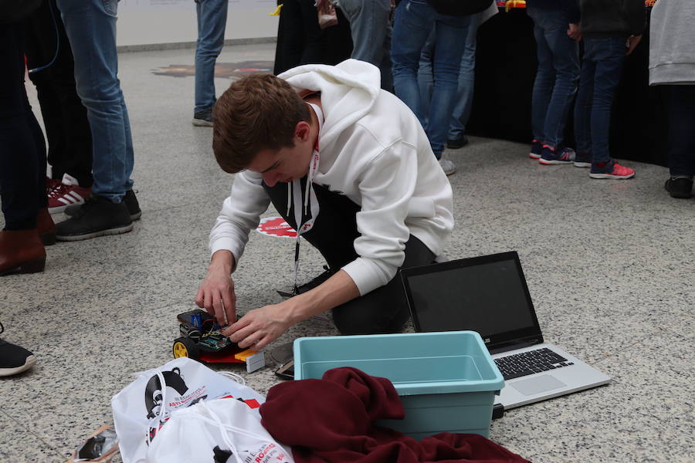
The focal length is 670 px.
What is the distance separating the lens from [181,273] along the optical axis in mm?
2133

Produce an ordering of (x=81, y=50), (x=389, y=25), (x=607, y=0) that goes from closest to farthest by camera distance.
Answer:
(x=81, y=50), (x=607, y=0), (x=389, y=25)

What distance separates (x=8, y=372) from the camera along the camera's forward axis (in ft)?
5.01

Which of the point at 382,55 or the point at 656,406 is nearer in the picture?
the point at 656,406

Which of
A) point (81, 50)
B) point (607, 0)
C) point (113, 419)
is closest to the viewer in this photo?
point (113, 419)

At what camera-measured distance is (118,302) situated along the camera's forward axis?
1.93 metres

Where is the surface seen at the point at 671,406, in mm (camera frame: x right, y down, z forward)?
(680, 367, 1411)

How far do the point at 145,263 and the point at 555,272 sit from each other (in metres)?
1.32

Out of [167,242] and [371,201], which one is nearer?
[371,201]

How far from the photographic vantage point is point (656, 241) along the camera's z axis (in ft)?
7.75

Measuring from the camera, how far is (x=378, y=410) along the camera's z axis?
1.16 m

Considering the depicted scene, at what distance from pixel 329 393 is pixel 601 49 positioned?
2.48 m

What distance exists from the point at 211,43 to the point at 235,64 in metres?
4.19

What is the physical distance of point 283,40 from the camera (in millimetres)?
3854

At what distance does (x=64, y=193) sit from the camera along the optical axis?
2.76 meters

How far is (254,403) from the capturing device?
1248 millimetres

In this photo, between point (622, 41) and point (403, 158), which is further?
point (622, 41)

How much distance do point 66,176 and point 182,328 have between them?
4.84 ft

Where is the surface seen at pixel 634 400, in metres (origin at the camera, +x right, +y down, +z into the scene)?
(0.61, 0.36, 1.43)

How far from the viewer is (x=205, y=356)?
1574 millimetres

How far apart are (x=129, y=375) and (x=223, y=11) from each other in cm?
312

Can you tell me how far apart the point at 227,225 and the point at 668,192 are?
6.78ft

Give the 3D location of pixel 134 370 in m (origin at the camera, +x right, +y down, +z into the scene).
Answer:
(-0.50, 0.32, 1.57)
